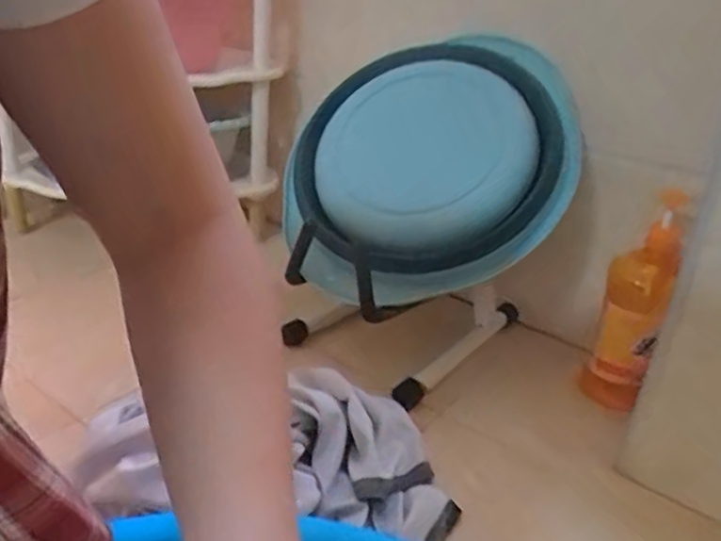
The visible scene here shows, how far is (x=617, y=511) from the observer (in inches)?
27.62

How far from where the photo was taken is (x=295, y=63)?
1.121 metres

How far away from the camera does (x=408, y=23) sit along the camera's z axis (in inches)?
37.52

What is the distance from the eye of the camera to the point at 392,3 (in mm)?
965

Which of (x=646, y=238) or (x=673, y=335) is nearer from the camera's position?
(x=673, y=335)

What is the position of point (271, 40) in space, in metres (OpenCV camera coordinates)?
(-0.144, -0.371, 1.090)

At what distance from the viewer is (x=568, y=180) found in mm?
772

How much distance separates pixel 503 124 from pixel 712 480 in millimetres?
450

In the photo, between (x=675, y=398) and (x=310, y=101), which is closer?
(x=675, y=398)

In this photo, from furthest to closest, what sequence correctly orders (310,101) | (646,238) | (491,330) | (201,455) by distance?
(310,101), (491,330), (646,238), (201,455)

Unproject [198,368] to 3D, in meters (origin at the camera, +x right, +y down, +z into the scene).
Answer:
(-0.070, 0.042, 0.290)

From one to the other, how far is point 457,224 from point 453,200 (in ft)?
0.104

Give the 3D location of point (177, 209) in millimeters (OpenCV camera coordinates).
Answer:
(-82, -27, 300)

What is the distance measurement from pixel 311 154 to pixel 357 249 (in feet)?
0.621

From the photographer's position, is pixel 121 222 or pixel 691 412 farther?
pixel 691 412

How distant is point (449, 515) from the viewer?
665mm

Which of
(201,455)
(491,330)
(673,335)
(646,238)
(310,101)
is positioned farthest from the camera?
(310,101)

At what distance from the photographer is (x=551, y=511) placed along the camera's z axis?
687mm

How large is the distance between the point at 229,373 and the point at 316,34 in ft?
2.942

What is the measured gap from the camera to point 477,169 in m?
0.820

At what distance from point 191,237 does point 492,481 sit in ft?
1.741

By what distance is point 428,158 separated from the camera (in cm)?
84.9

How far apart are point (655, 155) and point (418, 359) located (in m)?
0.444
